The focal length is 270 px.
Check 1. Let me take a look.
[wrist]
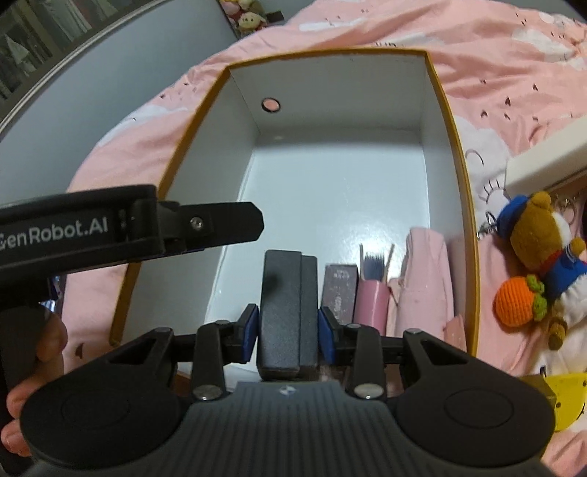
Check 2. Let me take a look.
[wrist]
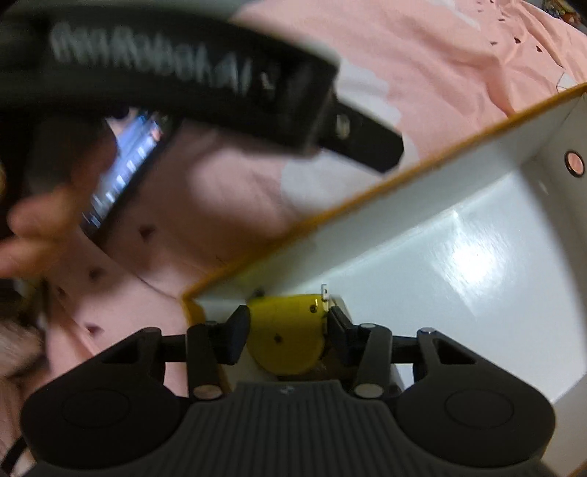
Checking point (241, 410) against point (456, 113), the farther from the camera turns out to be point (456, 113).
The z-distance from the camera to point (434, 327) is 202 millimeters.
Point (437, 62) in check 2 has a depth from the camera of 192 millimeters.
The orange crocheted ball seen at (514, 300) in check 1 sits 165 millimeters from the camera.
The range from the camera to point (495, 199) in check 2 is 203 millimeters.
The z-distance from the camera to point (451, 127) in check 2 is 187 millimeters.
